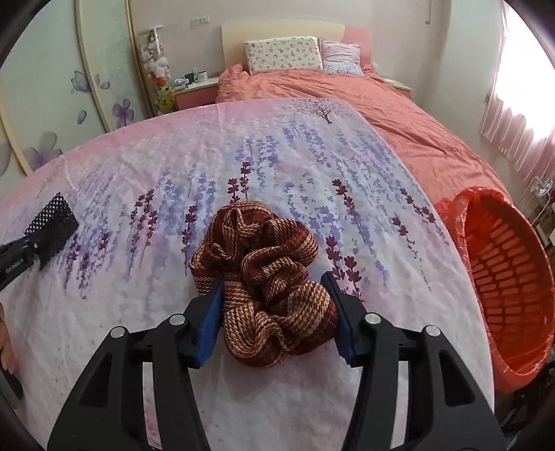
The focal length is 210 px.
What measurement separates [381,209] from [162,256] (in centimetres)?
18.2

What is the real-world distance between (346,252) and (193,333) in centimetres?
11.2

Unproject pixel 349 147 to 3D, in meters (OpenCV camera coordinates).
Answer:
(0.086, -0.093, 0.231)

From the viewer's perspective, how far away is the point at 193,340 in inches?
2.63

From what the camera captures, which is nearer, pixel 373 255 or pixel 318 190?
pixel 373 255

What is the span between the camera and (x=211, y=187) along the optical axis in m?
0.190

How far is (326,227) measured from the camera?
0.520 feet

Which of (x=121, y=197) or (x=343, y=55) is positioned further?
(x=343, y=55)

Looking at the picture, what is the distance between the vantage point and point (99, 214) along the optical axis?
174mm

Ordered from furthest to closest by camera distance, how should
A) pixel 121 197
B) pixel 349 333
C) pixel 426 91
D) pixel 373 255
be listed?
pixel 426 91 → pixel 121 197 → pixel 373 255 → pixel 349 333

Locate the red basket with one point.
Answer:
[502,277]

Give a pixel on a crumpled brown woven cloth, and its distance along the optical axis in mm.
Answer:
(263,277), 102 mm

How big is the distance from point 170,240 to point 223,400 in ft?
0.394

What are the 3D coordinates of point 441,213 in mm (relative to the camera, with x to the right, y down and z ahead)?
(210, -15, 214)

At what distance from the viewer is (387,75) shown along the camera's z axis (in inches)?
73.98

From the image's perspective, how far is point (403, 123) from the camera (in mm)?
922

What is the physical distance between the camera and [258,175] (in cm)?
19.9

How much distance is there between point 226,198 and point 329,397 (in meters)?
0.165

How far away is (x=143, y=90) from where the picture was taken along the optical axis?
1599 mm
